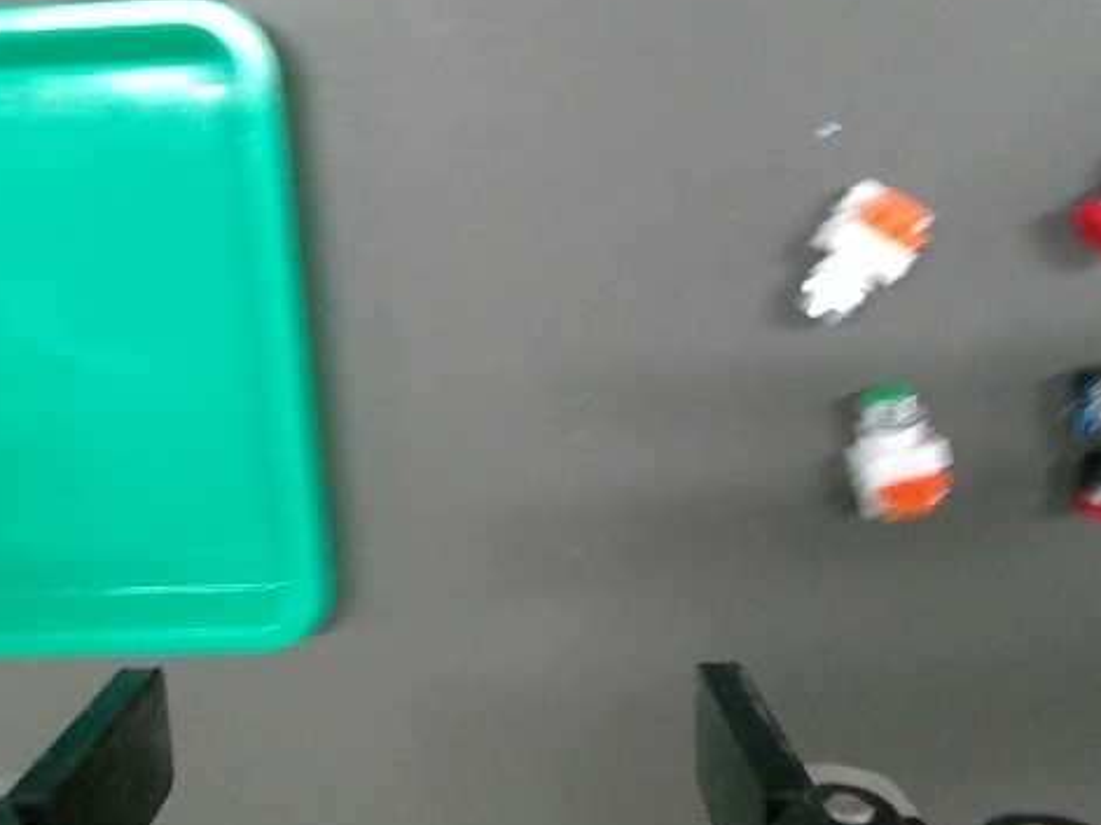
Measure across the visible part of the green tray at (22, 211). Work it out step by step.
Actual size ≈ 33.2 cm
Opposite edges: (3, 10), (65, 652)
Size in the image = √((65 - 3)² + (652 - 10)²) = 645 px
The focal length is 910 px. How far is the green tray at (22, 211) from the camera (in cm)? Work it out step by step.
Distance from the camera = focal length × actual size / size in the image = 910 × 33.2 / 645 = 46.8 cm
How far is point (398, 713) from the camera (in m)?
0.529
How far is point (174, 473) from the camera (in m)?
0.496
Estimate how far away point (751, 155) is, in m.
0.446
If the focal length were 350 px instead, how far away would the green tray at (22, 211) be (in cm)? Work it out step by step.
Distance from the camera = focal length × actual size / size in the image = 350 × 33.2 / 645 = 18.0 cm
